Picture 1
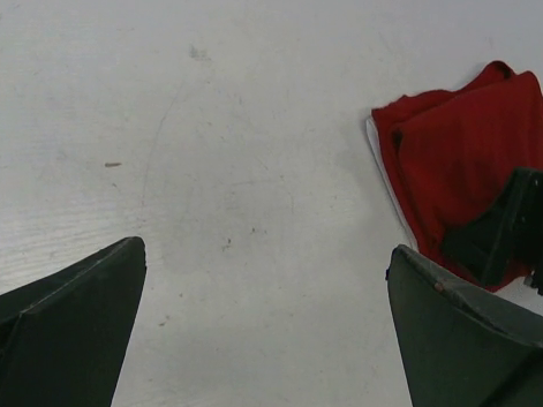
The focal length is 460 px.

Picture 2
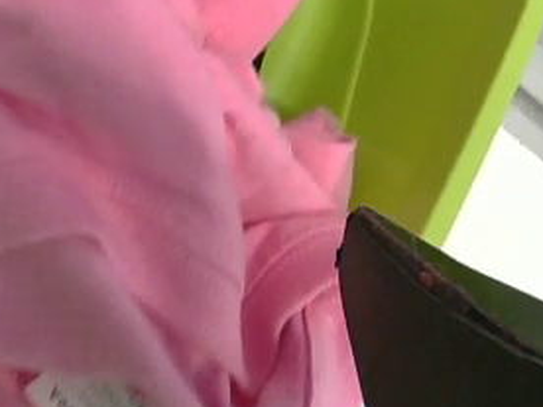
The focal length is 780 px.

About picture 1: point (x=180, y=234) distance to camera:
37.3 centimetres
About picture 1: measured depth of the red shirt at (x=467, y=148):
46.4 centimetres
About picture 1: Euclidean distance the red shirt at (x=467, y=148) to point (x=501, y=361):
43.5 centimetres
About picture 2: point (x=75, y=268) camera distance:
16.4 centimetres
